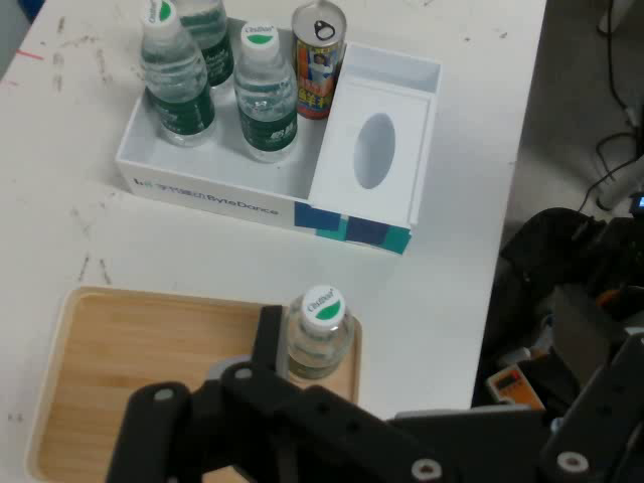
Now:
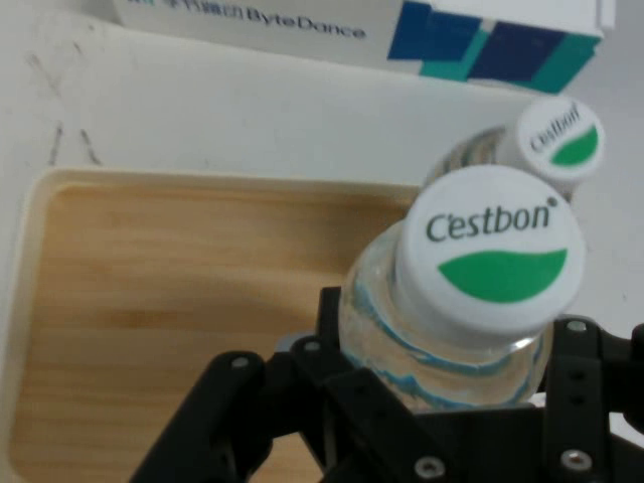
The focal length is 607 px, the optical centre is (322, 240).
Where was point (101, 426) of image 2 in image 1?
[93, 446]
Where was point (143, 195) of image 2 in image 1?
[134, 303]
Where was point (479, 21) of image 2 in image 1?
[339, 215]
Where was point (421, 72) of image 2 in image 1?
[316, 234]
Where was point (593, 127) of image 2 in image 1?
[339, 303]
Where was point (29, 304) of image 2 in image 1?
[57, 368]
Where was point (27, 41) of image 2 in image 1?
[72, 201]
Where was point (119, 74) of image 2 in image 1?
[127, 225]
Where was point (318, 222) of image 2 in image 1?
[241, 326]
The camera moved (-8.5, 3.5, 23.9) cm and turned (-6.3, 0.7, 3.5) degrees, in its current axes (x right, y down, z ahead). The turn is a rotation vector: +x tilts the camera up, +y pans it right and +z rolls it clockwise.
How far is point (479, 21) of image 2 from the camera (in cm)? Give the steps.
In image 1: (339, 215)
Lens distortion: small
Corrected for the turn = (339, 215) rotated by (6.3, -0.7, -3.5) degrees = (328, 147)
Parallax in x = 328 − 479 = -151 px
Pixels from centre = 328 − 322 = 6 px
Depth = (focal length × move right − pixels from centre × move ahead) / parallax = (607 × (-8.5) − 6 × 23.9) / (-151) = (-5159.5 − 143.4) / (-151) = -5302.9 / (-151) = 35.1 cm
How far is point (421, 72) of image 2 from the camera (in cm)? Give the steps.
In image 1: (316, 234)
Lens distortion: small
Corrected for the turn = (316, 234) rotated by (6.3, -0.7, -3.5) degrees = (306, 168)
Parallax in x = 306 − 421 = -115 px
Pixels from centre = 306 − 322 = -16 px
Depth = (focal length × move right − pixels from centre × move ahead) / parallax = (607 × (-8.5) − (-16) × 23.9) / (-115) = (-5159.5 − (-382.4)) / (-115) = -4777.1 / (-115) = 41.5 cm
